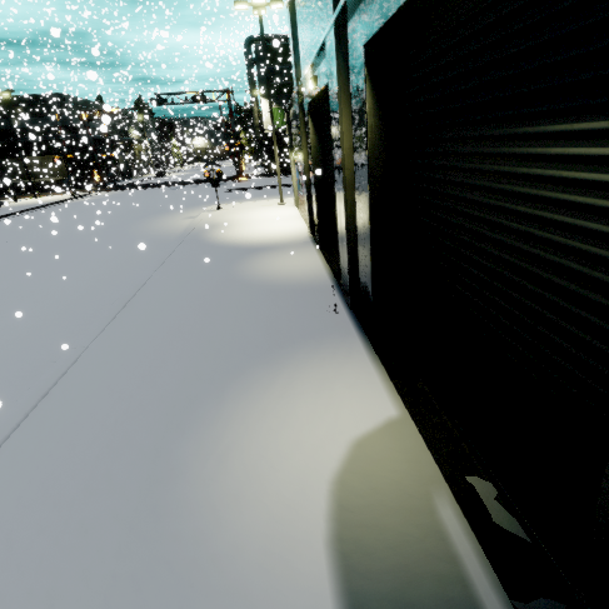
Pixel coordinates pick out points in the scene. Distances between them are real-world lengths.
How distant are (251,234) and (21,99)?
50749mm

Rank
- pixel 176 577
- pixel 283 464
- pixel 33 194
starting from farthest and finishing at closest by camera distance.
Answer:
1. pixel 33 194
2. pixel 283 464
3. pixel 176 577

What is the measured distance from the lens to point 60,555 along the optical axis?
3.63 m

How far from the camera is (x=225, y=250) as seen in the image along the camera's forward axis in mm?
14091

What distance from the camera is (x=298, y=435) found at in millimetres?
4700

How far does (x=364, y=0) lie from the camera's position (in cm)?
522

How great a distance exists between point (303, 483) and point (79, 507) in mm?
2219

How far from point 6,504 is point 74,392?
213 cm

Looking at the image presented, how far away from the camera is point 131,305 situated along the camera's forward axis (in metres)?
9.65

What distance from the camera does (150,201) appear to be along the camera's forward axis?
34271mm

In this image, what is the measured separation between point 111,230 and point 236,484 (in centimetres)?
2087

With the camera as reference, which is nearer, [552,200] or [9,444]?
[552,200]

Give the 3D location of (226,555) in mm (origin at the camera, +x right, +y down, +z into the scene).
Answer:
(-642, 2125, 3407)

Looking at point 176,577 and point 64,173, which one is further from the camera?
point 64,173

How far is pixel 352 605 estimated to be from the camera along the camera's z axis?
2885 mm

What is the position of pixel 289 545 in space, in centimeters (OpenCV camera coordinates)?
(-12, 207, 342)

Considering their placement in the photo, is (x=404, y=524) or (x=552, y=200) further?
(x=404, y=524)

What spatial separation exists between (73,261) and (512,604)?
16.9m

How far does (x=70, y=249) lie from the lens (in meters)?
18.1

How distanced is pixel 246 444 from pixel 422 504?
6.74 ft

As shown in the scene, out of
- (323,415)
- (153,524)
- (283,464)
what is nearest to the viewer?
(153,524)

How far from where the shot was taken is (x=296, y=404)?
529cm

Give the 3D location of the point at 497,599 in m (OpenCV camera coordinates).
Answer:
(1.41, 2.15, 2.78)
